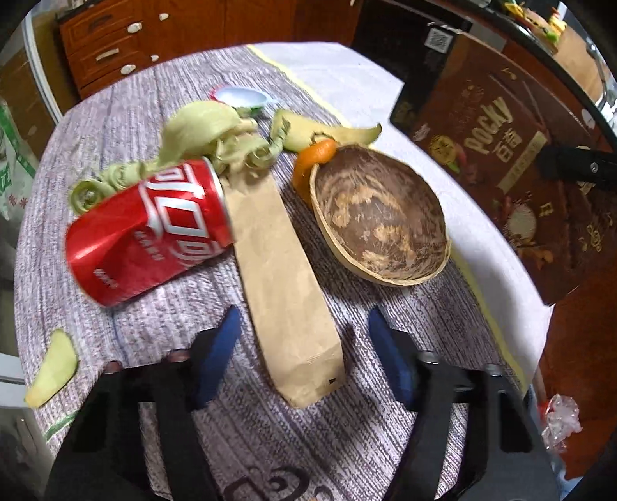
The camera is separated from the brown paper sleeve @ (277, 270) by 13 cm.
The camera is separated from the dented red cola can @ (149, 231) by 9 cm.
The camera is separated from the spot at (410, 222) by 17 cm.
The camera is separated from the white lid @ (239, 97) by 19 cm.
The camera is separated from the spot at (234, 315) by 10 cm.
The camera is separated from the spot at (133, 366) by 10 cm.
